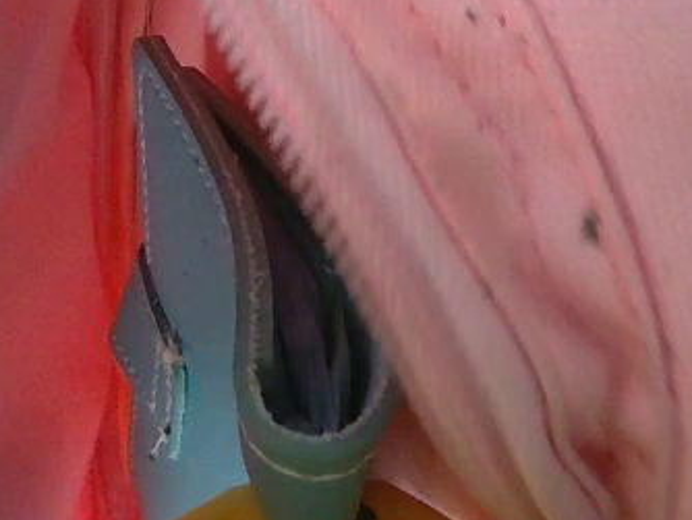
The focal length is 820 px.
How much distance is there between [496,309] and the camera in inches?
2.83

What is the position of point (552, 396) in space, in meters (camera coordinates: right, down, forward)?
(0.018, 0.012, 0.073)

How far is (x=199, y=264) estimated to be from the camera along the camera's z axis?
3.62 inches

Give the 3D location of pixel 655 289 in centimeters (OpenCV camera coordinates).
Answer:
(2.5, 0.2, 6.8)

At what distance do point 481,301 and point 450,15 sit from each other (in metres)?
0.024

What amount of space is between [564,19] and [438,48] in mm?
10

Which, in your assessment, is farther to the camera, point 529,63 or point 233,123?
point 233,123

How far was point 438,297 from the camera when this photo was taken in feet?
0.230

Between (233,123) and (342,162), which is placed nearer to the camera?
(342,162)

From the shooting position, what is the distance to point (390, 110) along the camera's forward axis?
0.069 metres

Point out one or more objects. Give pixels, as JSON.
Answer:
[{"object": "grey wallet", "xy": [295, 429]}]

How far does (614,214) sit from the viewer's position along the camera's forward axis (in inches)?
2.64

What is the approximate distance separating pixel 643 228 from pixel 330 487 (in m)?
0.033

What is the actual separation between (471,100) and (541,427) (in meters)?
0.029

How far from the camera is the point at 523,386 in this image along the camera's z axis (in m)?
0.072

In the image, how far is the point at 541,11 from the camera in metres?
0.066

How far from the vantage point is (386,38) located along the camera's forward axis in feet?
0.227
